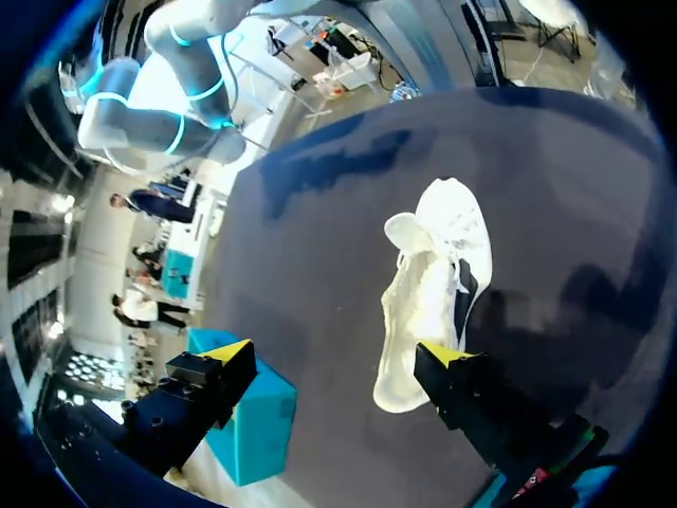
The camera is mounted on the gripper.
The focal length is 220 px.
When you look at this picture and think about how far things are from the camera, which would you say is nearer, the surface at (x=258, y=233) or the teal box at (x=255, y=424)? the teal box at (x=255, y=424)
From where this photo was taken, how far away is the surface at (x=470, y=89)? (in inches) approx. 11.3 in
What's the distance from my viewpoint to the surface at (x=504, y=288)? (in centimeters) approx. 22.3 cm
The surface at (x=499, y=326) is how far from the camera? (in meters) approx. 0.215 m
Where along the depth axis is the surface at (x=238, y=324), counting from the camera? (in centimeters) approx. 59.9 cm
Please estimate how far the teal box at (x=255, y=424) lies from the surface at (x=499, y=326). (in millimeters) approx. 436 mm
